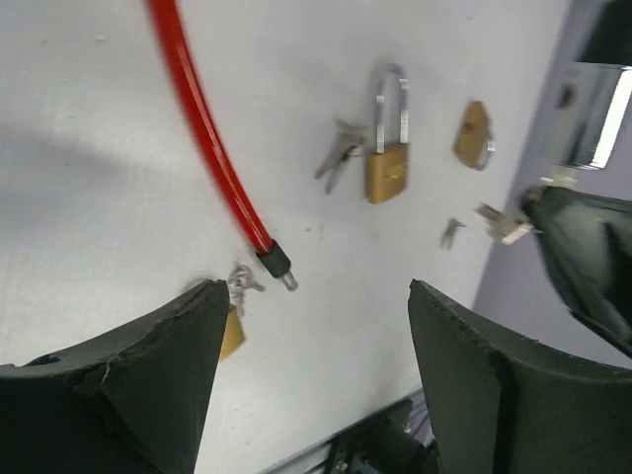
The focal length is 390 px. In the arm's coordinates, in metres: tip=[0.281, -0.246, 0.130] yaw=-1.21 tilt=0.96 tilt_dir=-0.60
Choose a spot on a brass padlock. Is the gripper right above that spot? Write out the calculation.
Brass padlock: pixel (387, 165)
Where the gripper would land: (164, 223)
Gap right in the image ≈ 0.201 m
Gap up in the image ≈ 0.006 m
Image right, in the arm's axes = (cos(yaw), sin(yaw)) = (cos(-1.21), sin(-1.21)) = (0.353, -0.936)
Image up, in the arm's axes = (-sin(yaw), cos(yaw)) = (0.936, 0.353)
Move = gap right · image right + gap up · image up = 0.201 · (0.353, -0.936) + 0.006 · (0.936, 0.353) = (0.077, -0.186) m
New position = tip + move = (0.281, -0.246) + (0.077, -0.186) = (0.358, -0.432) m
Length of the move = √(0.077² + (-0.186)²) = 0.201 m
Lined up (within 0.02 m)? 0.201 ≥ 0.02, so no
